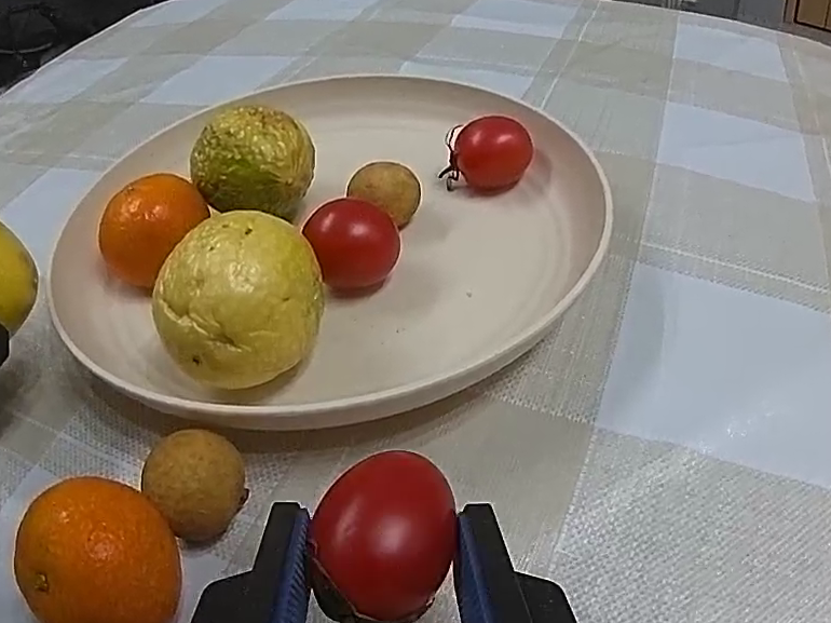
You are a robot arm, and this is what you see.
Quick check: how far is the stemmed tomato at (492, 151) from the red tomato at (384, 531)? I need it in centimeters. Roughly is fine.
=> ~18 centimeters.
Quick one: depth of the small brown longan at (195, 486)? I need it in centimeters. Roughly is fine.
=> ~15 centimeters.
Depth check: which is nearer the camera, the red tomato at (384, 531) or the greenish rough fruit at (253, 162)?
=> The red tomato.
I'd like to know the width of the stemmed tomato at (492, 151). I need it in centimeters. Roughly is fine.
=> ~3 centimeters.
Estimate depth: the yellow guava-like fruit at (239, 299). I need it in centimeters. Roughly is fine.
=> ~16 centimeters.
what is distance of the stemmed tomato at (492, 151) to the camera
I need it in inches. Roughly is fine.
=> ~10 inches.
